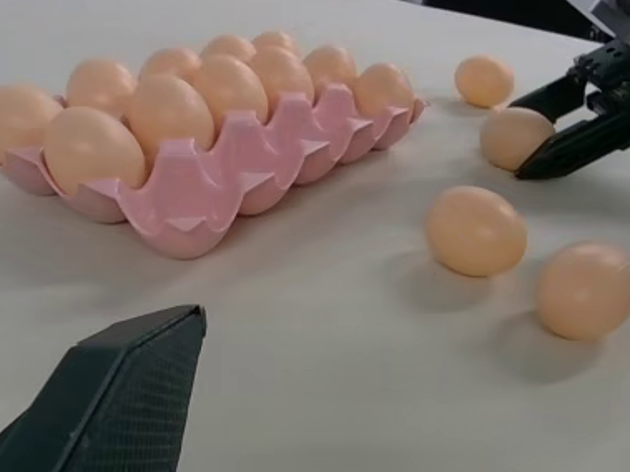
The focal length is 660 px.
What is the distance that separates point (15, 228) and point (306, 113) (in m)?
0.15

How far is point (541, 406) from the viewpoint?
216 millimetres

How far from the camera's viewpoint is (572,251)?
0.26 metres

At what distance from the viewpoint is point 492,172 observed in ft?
1.29

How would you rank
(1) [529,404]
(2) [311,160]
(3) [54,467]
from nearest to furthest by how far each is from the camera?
(3) [54,467]
(1) [529,404]
(2) [311,160]

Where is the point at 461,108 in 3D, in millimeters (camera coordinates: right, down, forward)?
(110, -95, 496)

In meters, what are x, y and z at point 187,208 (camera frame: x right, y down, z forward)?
(-0.052, -0.011, 0.281)

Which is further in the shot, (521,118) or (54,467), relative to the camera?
(521,118)

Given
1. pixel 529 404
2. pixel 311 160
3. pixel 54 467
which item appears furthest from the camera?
pixel 311 160

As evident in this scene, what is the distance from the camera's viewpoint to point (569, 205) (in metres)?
0.36

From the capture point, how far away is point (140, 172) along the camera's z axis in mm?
291

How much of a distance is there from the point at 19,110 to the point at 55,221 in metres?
0.05

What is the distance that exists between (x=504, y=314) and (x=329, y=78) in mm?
190

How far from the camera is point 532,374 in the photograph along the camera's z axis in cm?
23.0

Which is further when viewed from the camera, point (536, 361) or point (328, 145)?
point (328, 145)

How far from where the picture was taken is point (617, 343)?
0.808 ft

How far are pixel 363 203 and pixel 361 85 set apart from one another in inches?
3.44

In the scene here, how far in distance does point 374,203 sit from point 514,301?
0.10 m

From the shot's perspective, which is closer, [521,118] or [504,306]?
[504,306]

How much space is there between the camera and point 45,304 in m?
0.25

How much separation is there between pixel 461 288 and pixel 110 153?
157 millimetres

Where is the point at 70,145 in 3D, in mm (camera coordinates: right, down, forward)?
(-99, -37, 283)

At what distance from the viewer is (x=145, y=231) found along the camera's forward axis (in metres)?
0.28
